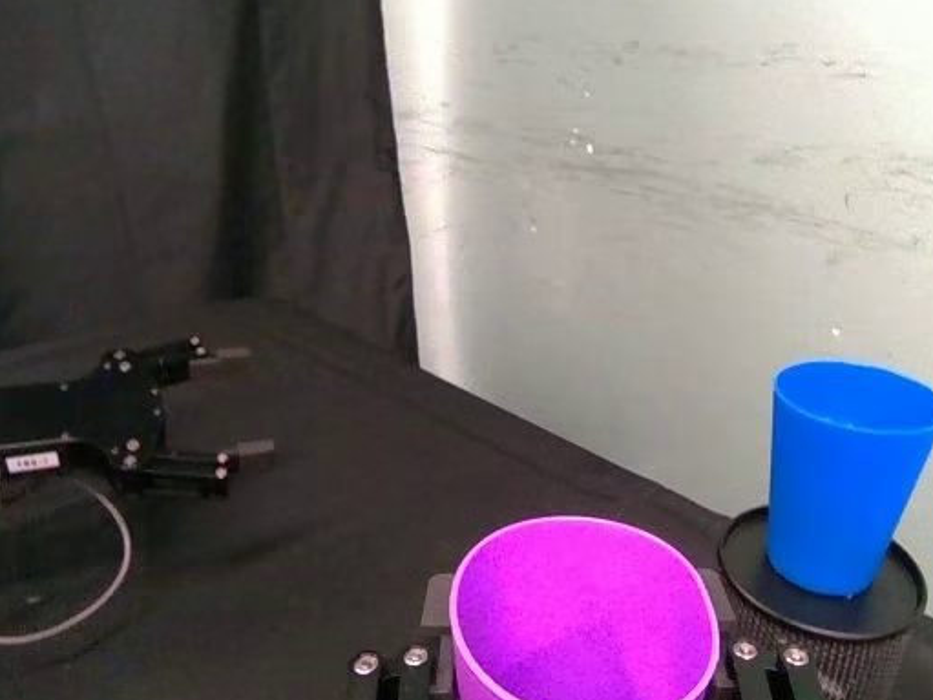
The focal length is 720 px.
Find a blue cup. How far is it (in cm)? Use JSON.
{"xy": [820, 490], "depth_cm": 27.1}
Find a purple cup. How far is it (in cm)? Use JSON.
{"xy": [585, 622], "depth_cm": 16.5}
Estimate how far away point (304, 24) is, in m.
0.85
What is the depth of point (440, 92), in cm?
99.0
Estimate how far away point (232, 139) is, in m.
0.83
